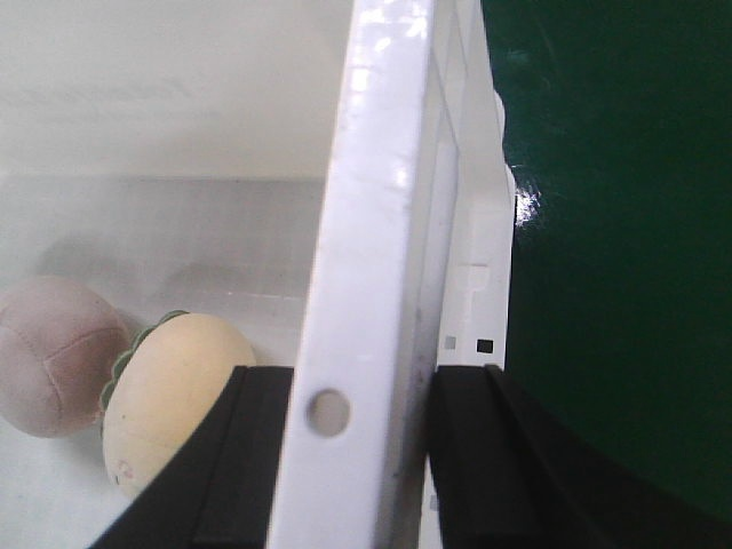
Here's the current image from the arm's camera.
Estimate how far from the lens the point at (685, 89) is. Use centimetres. 34 centimetres
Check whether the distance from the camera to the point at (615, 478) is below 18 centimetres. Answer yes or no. Yes
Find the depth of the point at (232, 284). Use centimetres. 36 centimetres
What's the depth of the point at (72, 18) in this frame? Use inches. 9 inches
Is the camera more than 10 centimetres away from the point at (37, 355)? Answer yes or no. Yes
